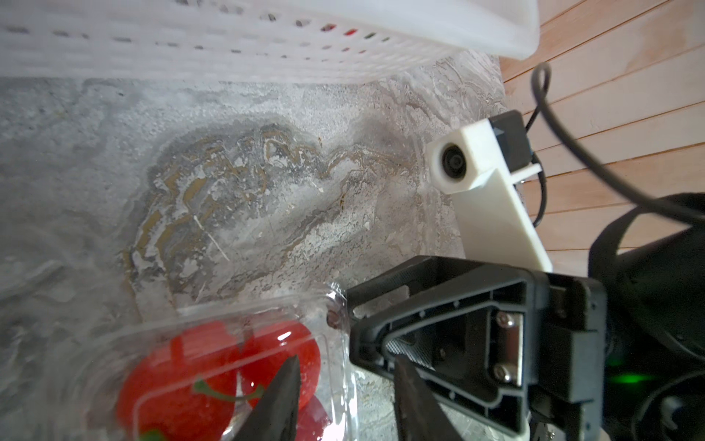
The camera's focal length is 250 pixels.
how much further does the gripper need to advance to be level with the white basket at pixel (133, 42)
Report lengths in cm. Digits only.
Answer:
2.5
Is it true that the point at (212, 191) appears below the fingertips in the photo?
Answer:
no
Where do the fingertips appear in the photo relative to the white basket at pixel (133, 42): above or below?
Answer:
below
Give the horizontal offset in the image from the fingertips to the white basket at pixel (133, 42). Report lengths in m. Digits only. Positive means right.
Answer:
-0.062
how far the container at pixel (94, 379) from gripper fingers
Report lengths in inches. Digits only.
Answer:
3.8
